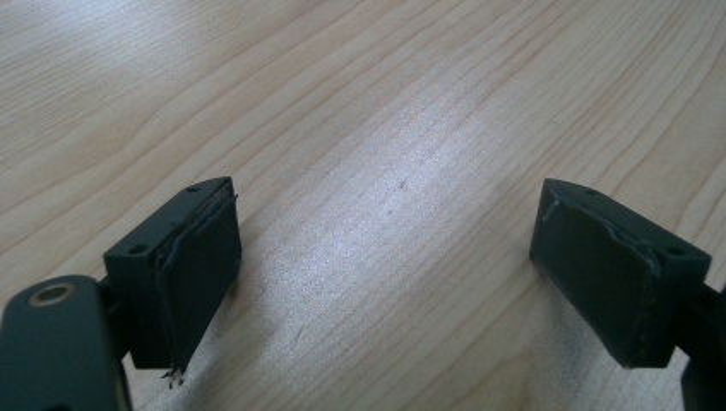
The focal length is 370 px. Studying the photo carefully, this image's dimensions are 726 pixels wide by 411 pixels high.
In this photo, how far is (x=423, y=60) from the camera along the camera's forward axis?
13.2 cm

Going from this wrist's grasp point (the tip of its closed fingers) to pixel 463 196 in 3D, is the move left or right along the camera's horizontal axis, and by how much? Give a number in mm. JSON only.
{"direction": "right", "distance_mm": 20}

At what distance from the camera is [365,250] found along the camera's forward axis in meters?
0.103

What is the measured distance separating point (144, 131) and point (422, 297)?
0.100 m

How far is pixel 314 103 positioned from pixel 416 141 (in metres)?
0.036

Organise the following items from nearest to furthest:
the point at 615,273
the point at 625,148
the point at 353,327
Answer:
the point at 615,273 < the point at 353,327 < the point at 625,148

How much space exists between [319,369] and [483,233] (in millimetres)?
57

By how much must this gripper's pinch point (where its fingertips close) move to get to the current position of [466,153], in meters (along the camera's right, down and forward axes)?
(0.023, -0.018, 0.005)

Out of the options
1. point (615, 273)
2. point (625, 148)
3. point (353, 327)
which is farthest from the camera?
point (625, 148)

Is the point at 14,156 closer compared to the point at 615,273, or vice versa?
the point at 615,273

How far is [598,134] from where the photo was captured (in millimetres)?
121

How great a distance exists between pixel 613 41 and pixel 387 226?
0.377ft

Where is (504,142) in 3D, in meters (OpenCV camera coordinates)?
(0.045, -0.020, 0.118)

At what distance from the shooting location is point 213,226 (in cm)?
7.8

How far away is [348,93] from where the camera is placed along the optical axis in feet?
0.412

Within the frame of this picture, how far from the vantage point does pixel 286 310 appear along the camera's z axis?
0.096m

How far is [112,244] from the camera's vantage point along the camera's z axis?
0.333 feet

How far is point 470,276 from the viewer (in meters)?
0.100

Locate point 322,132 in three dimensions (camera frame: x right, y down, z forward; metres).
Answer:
(-0.013, -0.023, 0.119)

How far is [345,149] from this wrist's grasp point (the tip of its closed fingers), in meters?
0.025

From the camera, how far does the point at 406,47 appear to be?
135mm

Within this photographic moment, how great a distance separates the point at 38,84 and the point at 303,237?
10.7 centimetres

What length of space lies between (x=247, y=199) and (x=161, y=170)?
0.094 feet

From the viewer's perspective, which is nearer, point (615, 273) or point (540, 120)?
point (615, 273)

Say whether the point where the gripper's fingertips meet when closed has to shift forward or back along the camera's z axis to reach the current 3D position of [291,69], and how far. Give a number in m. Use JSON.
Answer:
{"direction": "forward", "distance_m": 0.018}

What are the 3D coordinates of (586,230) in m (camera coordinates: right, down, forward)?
(0.042, 0.005, 0.070)
